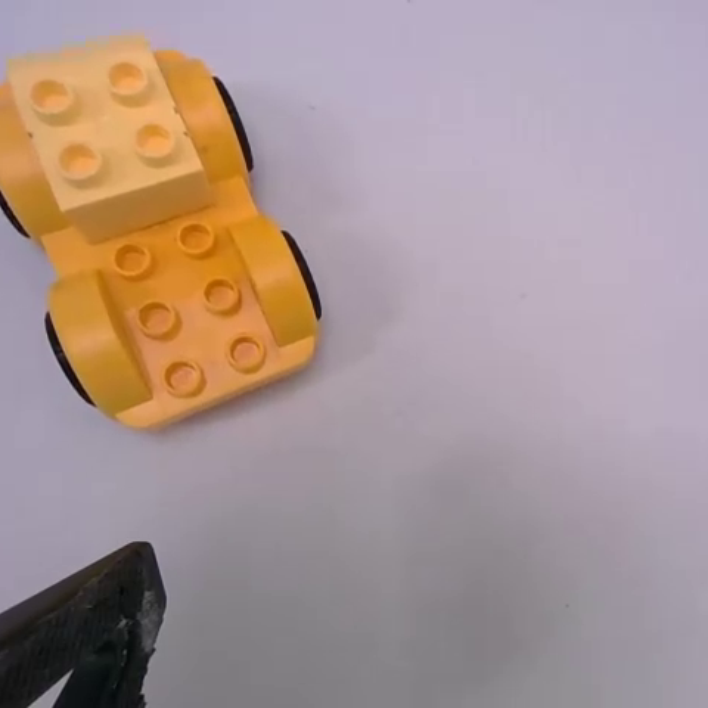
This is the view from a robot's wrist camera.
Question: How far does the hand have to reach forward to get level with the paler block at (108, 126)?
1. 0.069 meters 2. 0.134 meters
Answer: 1. 0.069 meters

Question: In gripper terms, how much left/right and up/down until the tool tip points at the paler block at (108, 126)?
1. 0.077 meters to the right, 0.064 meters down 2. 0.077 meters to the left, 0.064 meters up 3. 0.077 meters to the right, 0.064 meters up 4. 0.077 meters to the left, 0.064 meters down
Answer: 2. 0.077 meters to the left, 0.064 meters up

